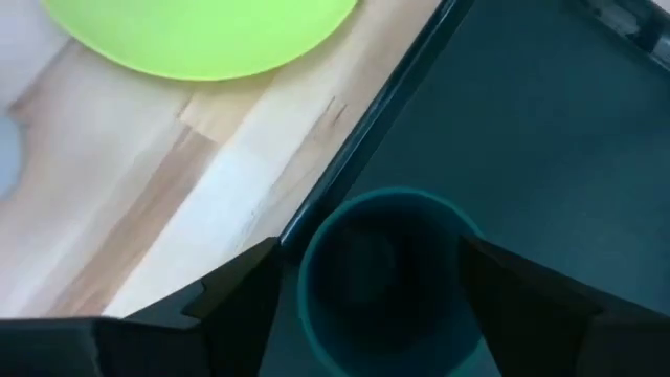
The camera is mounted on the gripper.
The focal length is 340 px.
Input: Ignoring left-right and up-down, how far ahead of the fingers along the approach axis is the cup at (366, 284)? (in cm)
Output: The cup at (366, 284): 10.4 cm.
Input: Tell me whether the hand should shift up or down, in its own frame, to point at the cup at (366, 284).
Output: Shift down.
